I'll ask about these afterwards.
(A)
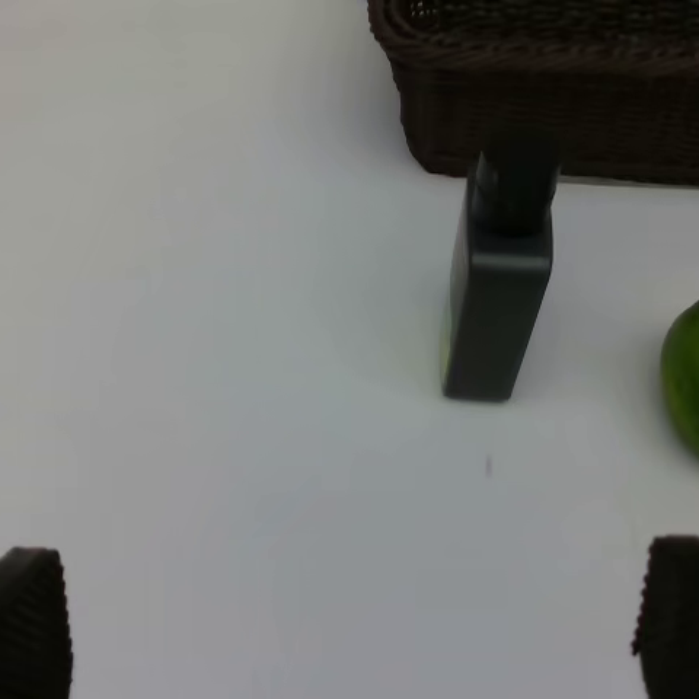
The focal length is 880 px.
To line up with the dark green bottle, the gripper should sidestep right.
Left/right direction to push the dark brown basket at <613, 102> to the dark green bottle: left.
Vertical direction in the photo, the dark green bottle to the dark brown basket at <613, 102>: up.
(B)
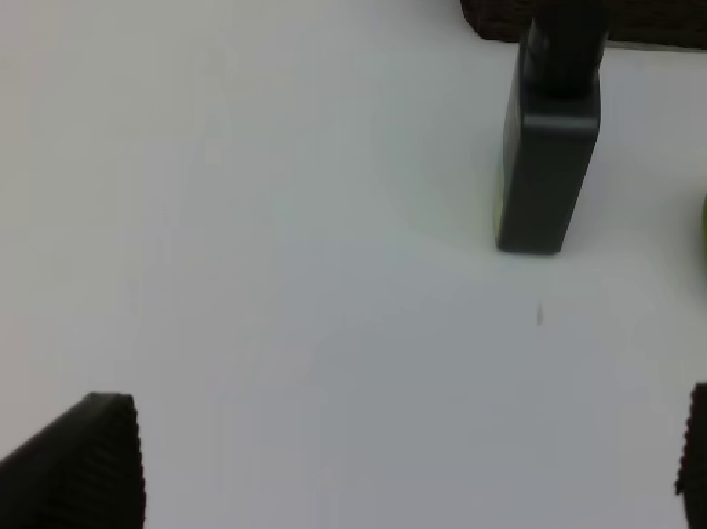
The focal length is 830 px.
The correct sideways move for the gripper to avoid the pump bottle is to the left.
